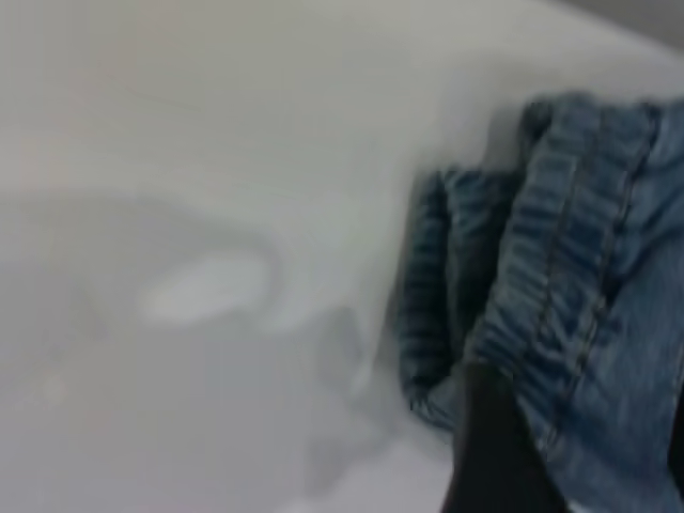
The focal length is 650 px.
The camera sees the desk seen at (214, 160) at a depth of 0.218 metres.
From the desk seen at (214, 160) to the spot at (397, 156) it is 0.070 metres.
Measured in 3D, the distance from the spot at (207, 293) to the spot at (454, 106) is 0.124 metres.
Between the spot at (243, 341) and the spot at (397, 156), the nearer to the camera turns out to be the spot at (243, 341).
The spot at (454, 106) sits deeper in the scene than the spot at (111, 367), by 0.063 metres.
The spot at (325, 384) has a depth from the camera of 0.225 metres.
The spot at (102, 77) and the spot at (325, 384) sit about 0.123 metres from each other.
